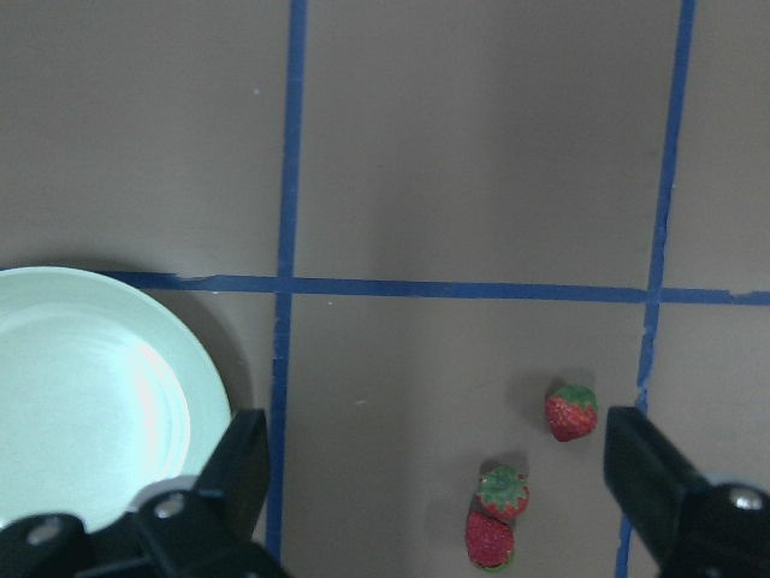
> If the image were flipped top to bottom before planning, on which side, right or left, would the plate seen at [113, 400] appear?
left
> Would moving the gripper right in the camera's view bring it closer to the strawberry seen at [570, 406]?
yes
